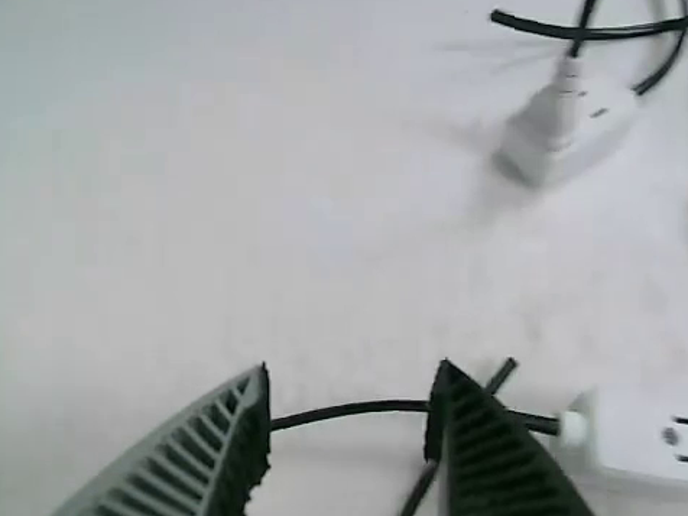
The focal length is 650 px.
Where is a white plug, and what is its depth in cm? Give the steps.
Location: (577, 119)
Opposite edges: (524, 178), (608, 80)
Size in the image = sqrt((608 - 524)**2 + (178 - 80)**2) = 129 px
Physical size ~ 5.7 cm
Distance = focal length * physical size / size in the image = 650 * 5.7 / 129 = 28.7 cm
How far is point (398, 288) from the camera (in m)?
0.272
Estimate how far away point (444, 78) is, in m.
0.319
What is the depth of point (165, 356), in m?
0.278
